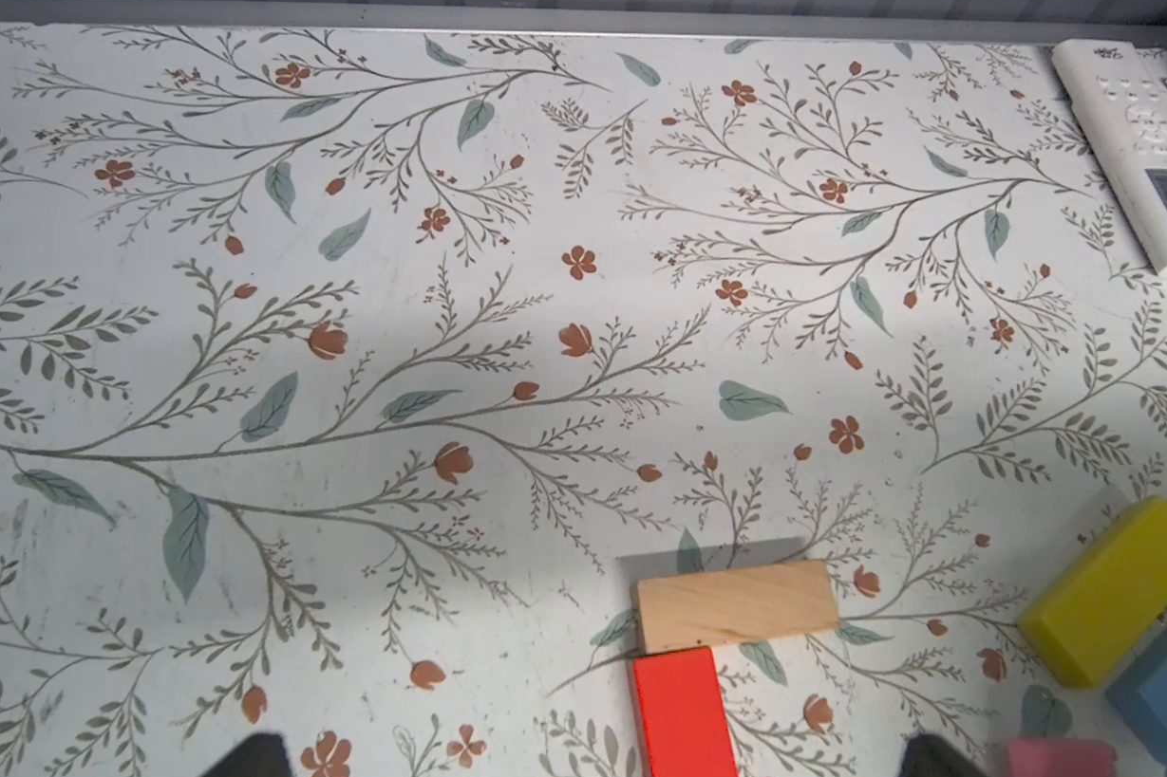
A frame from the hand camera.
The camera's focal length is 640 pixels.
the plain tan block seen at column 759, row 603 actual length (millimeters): 75
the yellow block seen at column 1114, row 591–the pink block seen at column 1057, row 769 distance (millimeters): 83
